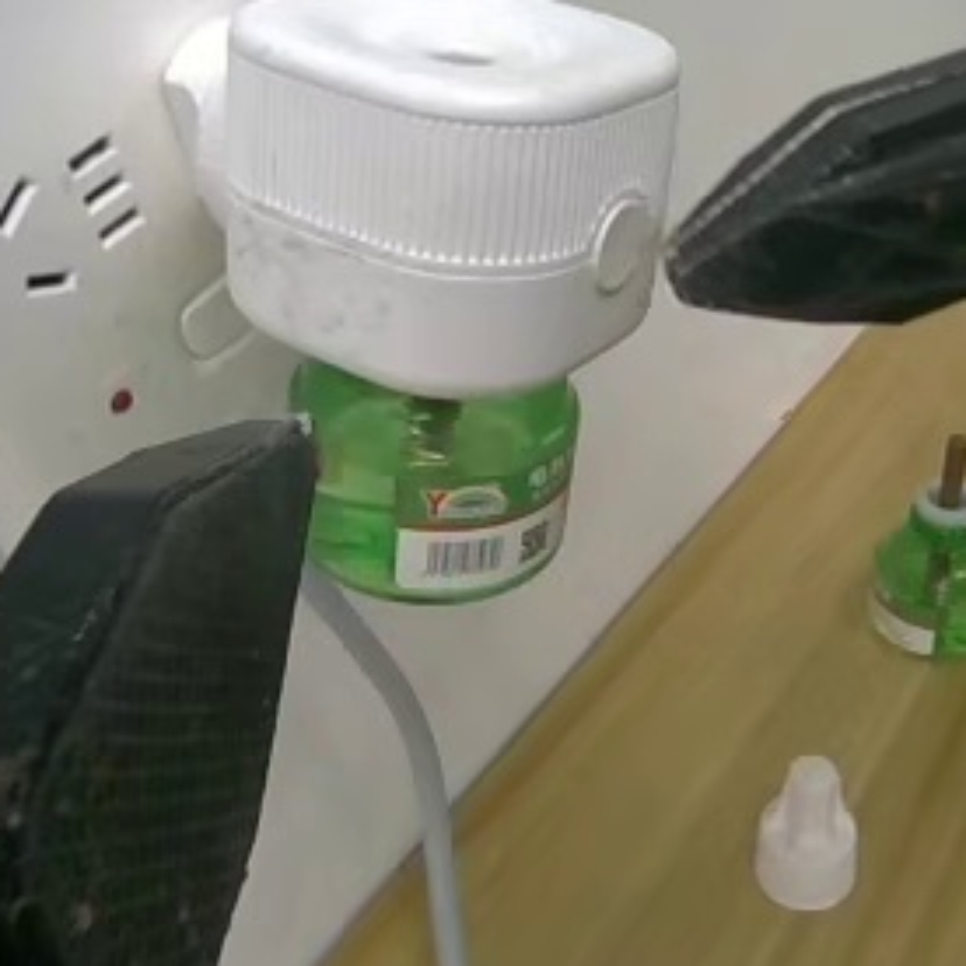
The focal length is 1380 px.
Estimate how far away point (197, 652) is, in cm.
7.8
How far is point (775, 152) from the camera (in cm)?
16.9
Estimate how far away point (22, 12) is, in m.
0.176
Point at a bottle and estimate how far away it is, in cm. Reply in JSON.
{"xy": [442, 505], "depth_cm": 18.6}
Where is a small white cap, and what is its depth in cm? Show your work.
Position in the image: (806, 834)
Edges: (761, 834), (855, 834)
Size in the image = 855 - 761 = 94 px
Actual size ~ 2.5 cm
Depth = focal length * actual size / size in the image = 1380 * 2.5 / 94 = 36.7 cm
